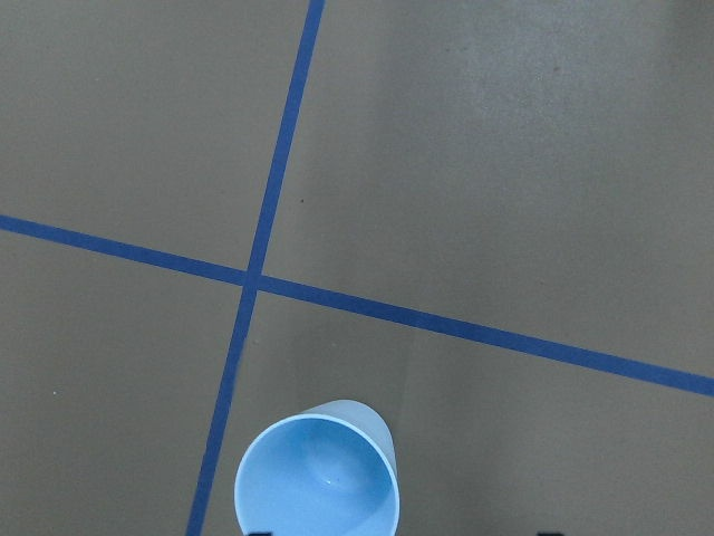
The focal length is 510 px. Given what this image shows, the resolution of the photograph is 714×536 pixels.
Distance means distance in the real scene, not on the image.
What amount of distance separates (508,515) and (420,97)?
0.830 ft

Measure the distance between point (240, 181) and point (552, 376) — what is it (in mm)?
225

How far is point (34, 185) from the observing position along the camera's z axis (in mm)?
356

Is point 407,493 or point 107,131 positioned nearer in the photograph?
point 407,493

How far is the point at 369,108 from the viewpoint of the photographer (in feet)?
1.054

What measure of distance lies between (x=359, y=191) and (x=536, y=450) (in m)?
0.185

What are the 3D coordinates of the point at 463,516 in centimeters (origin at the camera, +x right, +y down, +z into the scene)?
(6.2, 14.6, 30.1)

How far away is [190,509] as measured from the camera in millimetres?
329

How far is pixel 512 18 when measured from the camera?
1.017 feet

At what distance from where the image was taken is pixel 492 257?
12.01 inches

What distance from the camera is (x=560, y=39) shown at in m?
0.305

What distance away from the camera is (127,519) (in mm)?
336

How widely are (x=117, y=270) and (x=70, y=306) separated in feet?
0.138

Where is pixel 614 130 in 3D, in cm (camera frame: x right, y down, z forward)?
(14.9, -7.9, 29.8)

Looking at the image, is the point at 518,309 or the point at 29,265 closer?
the point at 518,309

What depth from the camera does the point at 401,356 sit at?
31.1 cm

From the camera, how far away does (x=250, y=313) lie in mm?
328

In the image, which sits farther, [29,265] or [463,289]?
[29,265]

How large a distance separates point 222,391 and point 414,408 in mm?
122

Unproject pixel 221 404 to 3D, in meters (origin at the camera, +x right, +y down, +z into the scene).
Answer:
(-0.087, 0.088, 0.328)

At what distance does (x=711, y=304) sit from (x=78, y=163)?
0.404 metres
